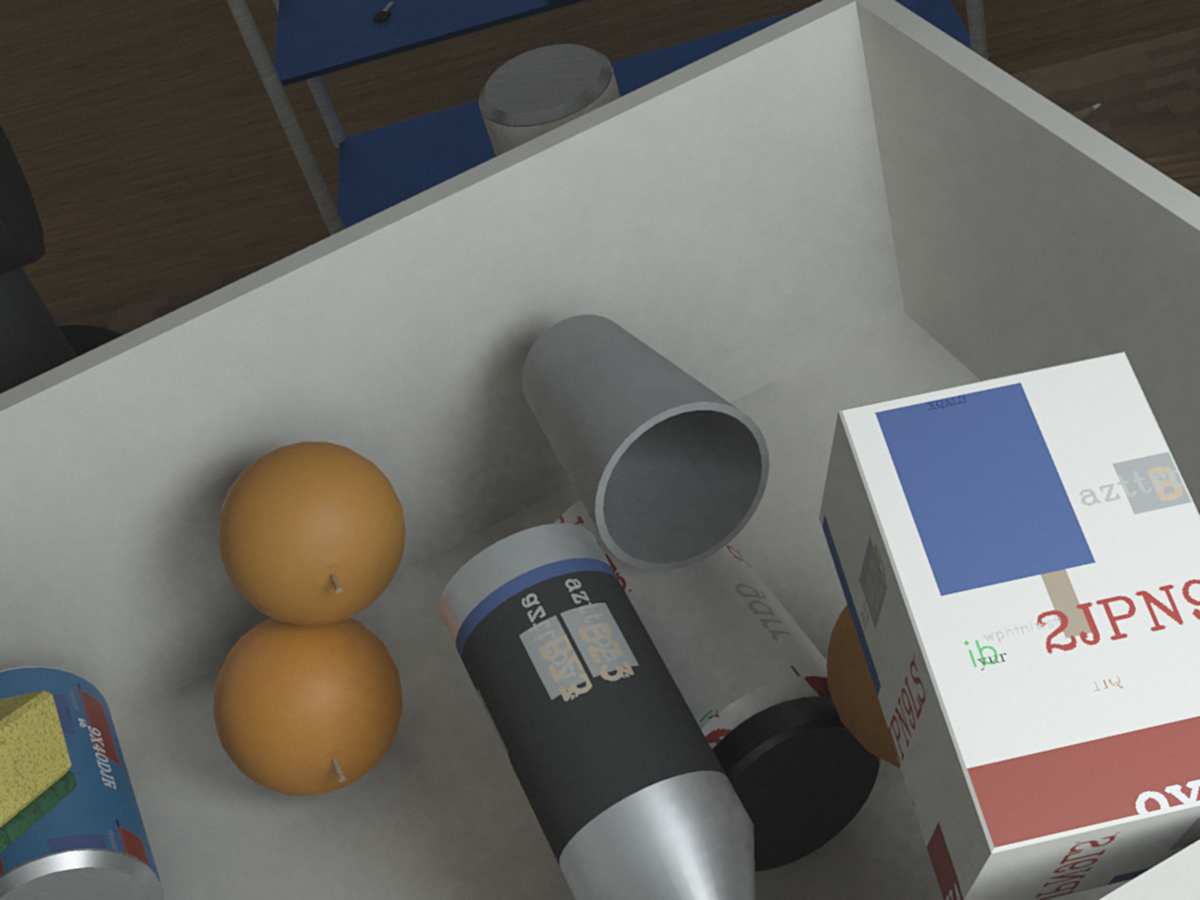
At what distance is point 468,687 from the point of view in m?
0.68

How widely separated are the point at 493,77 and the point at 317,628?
30.3 centimetres

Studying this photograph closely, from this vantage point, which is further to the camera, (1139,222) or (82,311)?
(82,311)

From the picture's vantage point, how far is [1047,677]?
39.3 cm

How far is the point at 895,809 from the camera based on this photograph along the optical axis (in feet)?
1.95

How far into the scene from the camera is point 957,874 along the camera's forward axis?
1.337 feet

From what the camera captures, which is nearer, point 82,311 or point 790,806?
point 790,806

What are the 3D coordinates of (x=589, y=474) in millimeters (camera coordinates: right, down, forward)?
(-4, 9, 575)

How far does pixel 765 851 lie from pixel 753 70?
0.31 metres

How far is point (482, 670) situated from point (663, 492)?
0.12 metres

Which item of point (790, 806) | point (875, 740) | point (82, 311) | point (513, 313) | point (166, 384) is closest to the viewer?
point (875, 740)

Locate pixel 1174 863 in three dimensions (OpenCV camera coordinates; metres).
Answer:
(0.130, 0.093, 0.373)

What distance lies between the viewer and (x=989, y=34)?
7.315ft

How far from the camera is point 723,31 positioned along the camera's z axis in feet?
7.90

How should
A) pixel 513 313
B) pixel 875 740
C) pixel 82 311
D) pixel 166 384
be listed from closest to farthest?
1. pixel 875 740
2. pixel 166 384
3. pixel 513 313
4. pixel 82 311

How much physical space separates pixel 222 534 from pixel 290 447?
41 mm

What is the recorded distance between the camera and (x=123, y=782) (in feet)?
2.09

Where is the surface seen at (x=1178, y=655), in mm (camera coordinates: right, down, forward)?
(138, 49, 394)

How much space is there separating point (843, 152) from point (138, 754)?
0.40 meters

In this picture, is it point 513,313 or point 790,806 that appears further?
point 513,313

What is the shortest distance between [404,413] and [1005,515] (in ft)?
1.10

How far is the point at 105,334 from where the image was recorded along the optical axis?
0.89m

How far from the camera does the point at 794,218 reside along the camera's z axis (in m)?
0.72
